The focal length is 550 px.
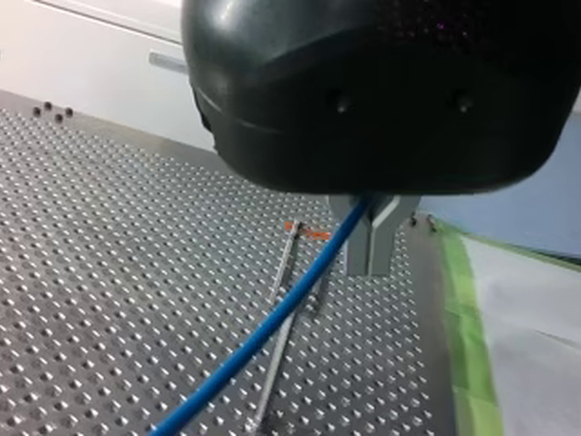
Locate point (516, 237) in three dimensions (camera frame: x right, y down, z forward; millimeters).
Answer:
(345, 29, 822)

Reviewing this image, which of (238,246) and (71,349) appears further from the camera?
(238,246)

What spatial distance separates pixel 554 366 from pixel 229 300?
34.7 cm

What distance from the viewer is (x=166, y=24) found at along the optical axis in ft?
3.878

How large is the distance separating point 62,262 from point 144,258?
0.070 meters

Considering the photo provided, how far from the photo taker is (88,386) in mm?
389

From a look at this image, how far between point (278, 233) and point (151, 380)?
0.897 ft

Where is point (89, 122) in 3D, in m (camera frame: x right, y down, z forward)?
(-0.273, -0.130, 0.781)

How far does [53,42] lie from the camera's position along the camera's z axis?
3.914 ft

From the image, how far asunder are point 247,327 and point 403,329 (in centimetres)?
16.0

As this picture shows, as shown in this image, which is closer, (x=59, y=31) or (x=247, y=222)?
(x=247, y=222)

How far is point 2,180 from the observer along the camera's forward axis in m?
0.594

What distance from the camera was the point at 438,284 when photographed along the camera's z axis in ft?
2.070

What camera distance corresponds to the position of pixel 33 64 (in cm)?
121.0

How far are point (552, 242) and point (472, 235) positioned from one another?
0.434 feet

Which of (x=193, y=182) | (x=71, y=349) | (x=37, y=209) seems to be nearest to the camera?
(x=71, y=349)

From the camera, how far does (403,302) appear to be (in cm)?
57.9

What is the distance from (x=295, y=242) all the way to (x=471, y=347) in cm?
21.7

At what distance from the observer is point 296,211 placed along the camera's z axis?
703 millimetres

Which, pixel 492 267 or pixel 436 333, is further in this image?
pixel 492 267

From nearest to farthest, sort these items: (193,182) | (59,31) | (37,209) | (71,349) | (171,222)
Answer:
(71,349), (37,209), (171,222), (193,182), (59,31)

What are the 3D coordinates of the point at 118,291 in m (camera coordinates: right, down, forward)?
(-0.147, 0.064, 0.486)

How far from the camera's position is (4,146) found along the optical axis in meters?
0.661
